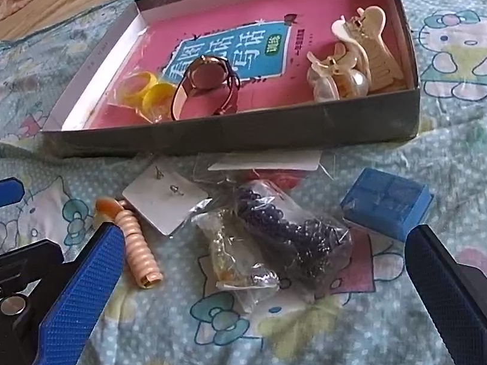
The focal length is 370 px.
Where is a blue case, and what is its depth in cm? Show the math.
Position in the image: (386, 207)
Edge pixels: (375, 232), (396, 175)
Apparent span = √((396 − 375)² + (232 − 175)²) = 61 px
Actual span ≈ 3.2 cm
Depth = focal length × actual span / apparent span = 370 × 3.2 / 61 = 19.4 cm
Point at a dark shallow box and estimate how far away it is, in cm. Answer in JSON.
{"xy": [404, 110], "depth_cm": 20.7}
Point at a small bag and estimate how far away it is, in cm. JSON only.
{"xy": [235, 264], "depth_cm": 19.4}
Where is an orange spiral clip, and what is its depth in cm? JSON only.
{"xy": [136, 240], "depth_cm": 22.4}
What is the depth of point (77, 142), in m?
0.277
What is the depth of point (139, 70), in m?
0.369
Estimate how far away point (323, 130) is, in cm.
22.8
